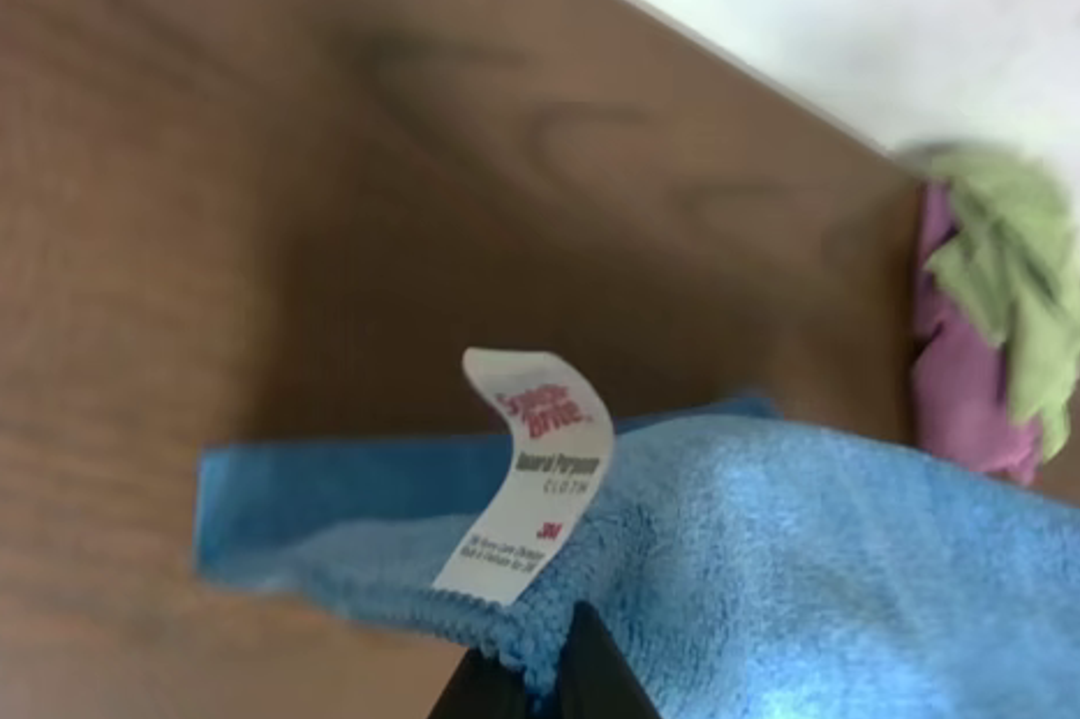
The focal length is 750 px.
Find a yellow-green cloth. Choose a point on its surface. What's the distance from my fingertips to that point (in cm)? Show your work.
Where the fingertips would meet: at (523, 636), depth: about 9.5 cm
Yellow-green cloth: at (1011, 273), depth: about 51.9 cm
Ahead = object depth - fingertip depth = 51.9 - 9.5 = 42.4 cm
Right of the fingertips: about 33.6 cm
Down from the fingertips: about -10.1 cm
Straight-line distance = sqrt(ahead^2 + right^2 + down^2) = sqrt(42.4^2 + 33.6^2 + (-10.1)^2) = 55.0 cm
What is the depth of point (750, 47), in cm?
47.3
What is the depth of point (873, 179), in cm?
54.0
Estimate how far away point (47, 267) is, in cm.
25.6
